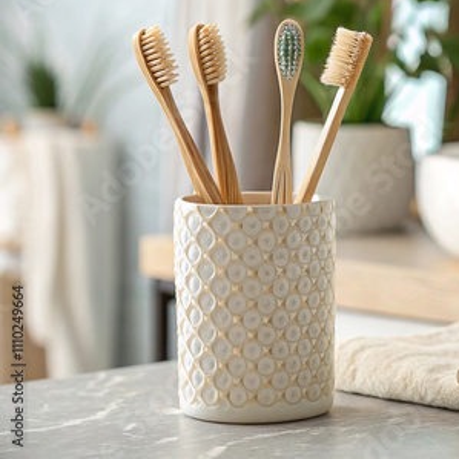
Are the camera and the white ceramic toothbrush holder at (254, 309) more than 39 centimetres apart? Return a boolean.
True

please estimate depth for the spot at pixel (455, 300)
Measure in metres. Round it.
1.27 metres.

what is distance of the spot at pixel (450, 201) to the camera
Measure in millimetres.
1292 millimetres.

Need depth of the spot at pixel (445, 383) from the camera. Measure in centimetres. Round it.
87 centimetres.

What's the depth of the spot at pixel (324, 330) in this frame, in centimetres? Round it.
86 centimetres.

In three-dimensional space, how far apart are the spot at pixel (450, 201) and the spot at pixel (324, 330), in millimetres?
444 millimetres.

